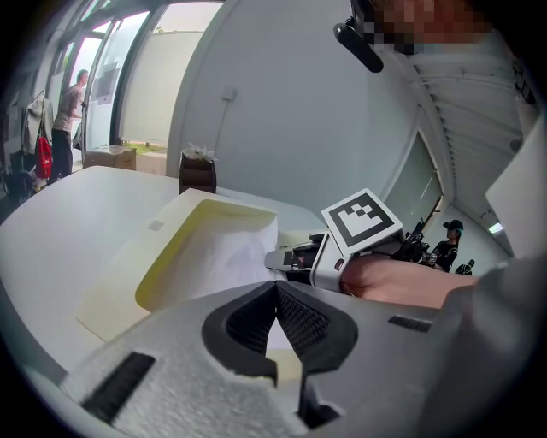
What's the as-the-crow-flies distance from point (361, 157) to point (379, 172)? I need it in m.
approximately 0.361 metres
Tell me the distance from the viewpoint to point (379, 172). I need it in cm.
approximately 119.9 centimetres
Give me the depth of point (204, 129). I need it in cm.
approximately 74.8 centimetres
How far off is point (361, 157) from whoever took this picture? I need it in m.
approximately 1.073 metres
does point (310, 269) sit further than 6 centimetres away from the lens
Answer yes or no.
yes
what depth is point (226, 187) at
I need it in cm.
approximately 101.6 centimetres
